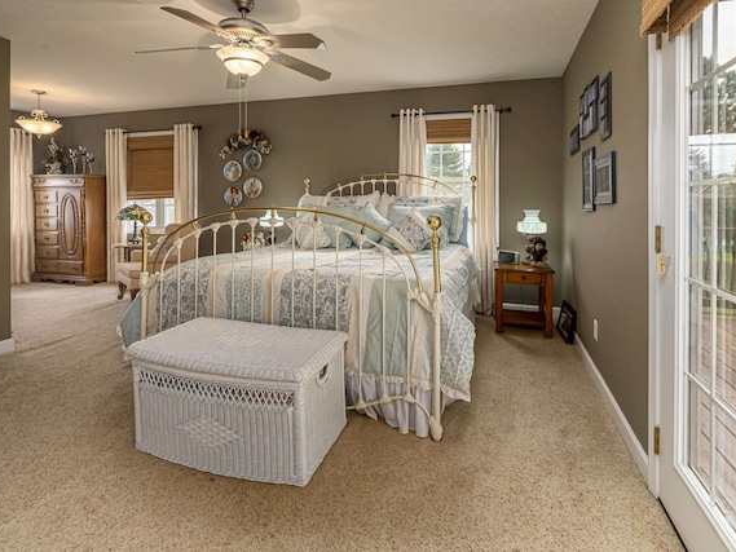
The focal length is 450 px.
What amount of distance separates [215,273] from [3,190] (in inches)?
91.4

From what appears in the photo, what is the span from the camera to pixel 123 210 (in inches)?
243

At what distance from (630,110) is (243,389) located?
7.16 ft

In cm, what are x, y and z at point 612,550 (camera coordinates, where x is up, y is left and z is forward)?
(-90, -80, 146)

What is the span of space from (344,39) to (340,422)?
3.03 metres

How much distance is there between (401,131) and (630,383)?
3.71 m

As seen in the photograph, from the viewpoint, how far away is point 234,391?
182 centimetres

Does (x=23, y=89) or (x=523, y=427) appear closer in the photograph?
(x=523, y=427)

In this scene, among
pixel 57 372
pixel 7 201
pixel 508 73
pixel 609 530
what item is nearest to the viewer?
pixel 609 530

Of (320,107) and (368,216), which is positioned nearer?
(368,216)

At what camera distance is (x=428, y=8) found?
3.13m

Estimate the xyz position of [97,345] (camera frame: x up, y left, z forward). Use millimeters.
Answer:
(-580, 2241, 3769)

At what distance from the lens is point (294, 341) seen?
2080mm

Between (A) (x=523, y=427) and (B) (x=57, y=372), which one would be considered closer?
(A) (x=523, y=427)

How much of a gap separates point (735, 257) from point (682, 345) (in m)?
0.46

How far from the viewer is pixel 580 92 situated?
11.8ft

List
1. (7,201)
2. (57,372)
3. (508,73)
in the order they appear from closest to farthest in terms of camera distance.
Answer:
(57,372) → (7,201) → (508,73)

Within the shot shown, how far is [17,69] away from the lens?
14.8ft

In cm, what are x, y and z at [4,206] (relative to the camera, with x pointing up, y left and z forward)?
(56, 293, 368)

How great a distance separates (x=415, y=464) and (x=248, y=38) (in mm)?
2615

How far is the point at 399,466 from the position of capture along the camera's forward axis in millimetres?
1976

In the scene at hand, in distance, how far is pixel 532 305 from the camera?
4866mm

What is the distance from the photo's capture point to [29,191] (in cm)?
680
